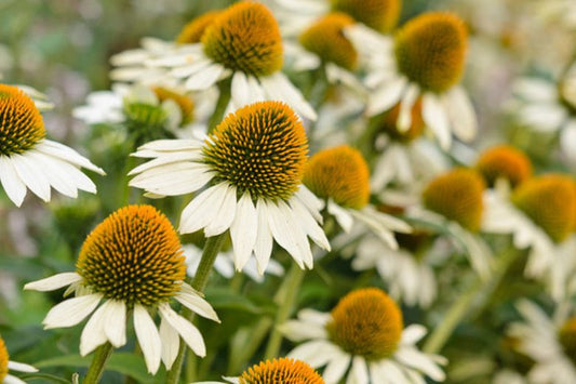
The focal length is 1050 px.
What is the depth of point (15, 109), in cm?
38.0
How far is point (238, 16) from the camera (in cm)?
44.7
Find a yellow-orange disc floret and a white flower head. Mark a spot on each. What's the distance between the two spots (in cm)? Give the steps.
Yellow-orange disc floret: at (133, 257), depth ~ 34.5 cm
White flower head: at (242, 184), depth ~ 37.4 cm
Gap in the image plane ~ 4.2 cm
Depth gap = 37.4 - 34.5 = 2.9 cm
Distance = sqrt(gap in the image plane**2 + depth gap**2) = sqrt(4.2**2 + 2.9**2) = 5.1 cm
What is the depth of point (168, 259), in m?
0.350
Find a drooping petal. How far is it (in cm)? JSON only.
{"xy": [147, 339], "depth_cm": 33.0}
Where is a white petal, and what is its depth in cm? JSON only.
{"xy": [244, 230], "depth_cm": 36.0}
